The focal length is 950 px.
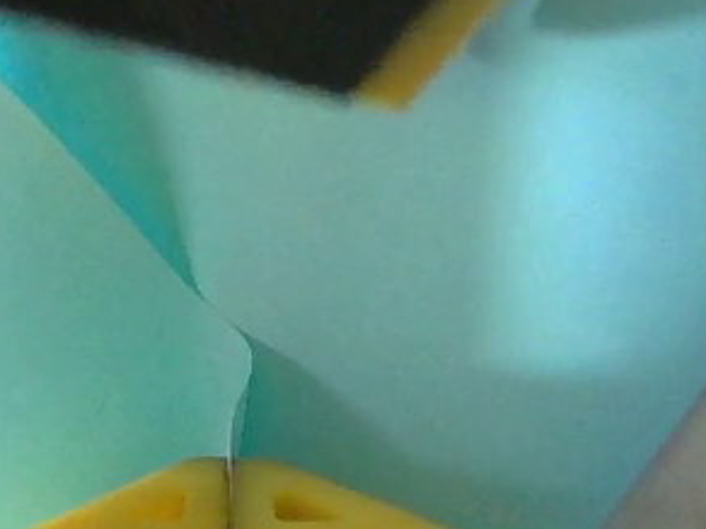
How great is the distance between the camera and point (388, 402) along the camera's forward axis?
0.322 feet

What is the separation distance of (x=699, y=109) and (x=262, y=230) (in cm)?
4.5

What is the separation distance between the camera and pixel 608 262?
95mm

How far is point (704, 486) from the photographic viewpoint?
0.09 meters

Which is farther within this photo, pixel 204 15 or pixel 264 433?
pixel 264 433

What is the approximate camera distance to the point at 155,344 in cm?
10.4

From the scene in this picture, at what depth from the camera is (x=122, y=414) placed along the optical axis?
104mm

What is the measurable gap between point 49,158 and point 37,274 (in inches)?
0.54

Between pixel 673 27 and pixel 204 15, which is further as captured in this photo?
pixel 673 27

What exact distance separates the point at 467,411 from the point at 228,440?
25 mm

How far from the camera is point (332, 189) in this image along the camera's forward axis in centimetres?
10.2

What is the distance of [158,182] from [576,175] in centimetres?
4.5

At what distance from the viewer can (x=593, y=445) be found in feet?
0.31

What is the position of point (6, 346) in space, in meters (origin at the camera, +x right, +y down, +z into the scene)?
(-0.040, 0.010, 0.107)

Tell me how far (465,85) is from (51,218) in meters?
0.05

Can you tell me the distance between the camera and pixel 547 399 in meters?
0.10

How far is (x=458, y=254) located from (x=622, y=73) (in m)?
0.02

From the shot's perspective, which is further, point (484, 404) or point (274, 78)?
point (484, 404)

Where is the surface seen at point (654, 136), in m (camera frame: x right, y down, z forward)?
(0.029, -0.013, 0.096)

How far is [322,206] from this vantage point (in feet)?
0.33

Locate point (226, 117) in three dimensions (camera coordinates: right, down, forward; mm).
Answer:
(-14, -17, 105)
